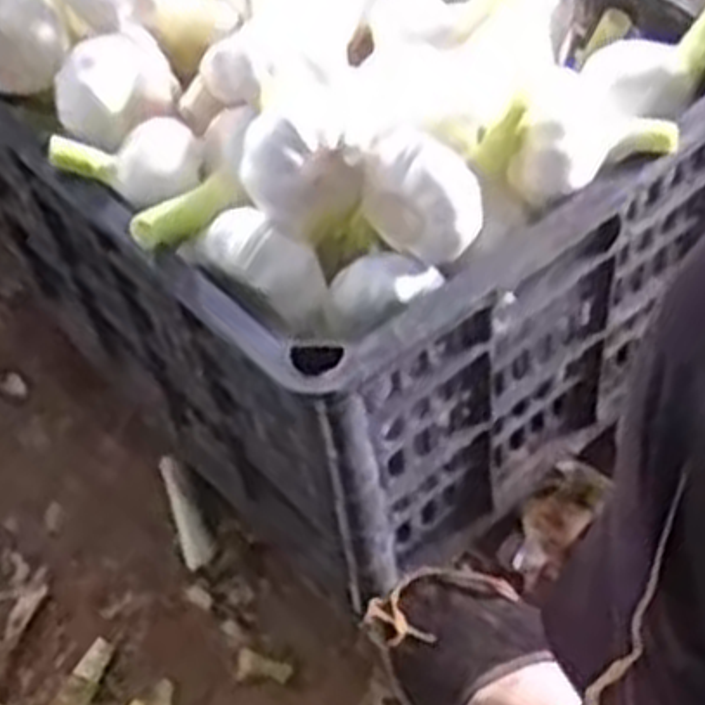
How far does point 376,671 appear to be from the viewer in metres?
0.716

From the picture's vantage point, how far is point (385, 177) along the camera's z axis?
1.935 feet

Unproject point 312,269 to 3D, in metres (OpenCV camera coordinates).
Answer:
(-0.017, -0.036, 0.610)

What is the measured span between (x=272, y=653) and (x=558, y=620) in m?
0.206

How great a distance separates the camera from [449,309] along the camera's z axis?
1.945 feet

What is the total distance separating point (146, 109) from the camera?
2.211 feet

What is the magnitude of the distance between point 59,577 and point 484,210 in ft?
1.089

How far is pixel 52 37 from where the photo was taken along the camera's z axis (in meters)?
0.664

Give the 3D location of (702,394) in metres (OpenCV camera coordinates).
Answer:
(0.092, 0.011, 0.355)

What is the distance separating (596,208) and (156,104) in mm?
220

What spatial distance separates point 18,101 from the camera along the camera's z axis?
2.247ft

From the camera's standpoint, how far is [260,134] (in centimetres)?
58.5

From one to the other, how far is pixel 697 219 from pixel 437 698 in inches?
11.13

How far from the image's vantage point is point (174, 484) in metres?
0.792

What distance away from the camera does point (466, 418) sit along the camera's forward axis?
681 mm

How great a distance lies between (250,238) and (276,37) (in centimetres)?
10.9

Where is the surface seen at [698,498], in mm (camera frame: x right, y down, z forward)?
(93, 39, 364)

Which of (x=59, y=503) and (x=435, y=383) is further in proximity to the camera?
(x=59, y=503)

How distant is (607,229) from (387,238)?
0.107 m
